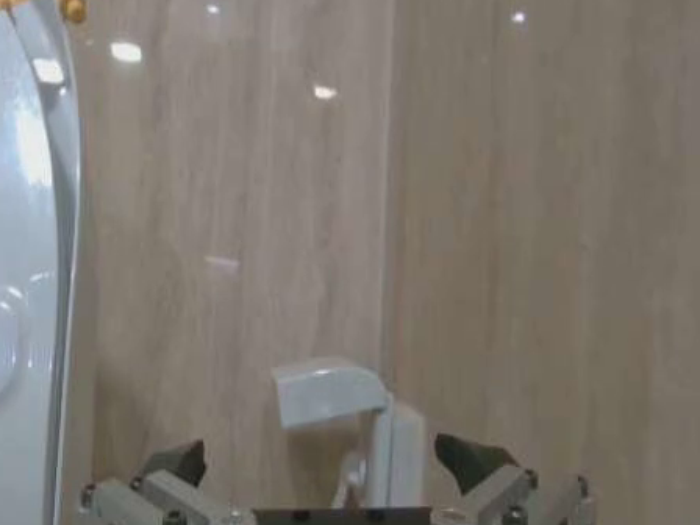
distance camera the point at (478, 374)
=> about 19.2 inches
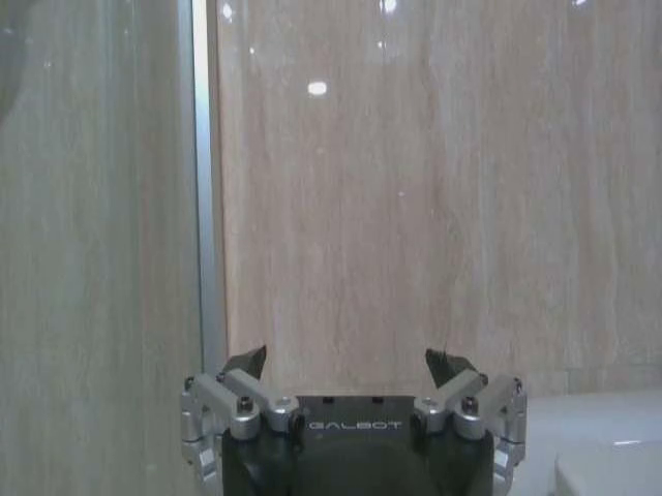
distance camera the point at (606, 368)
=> about 21.6 inches
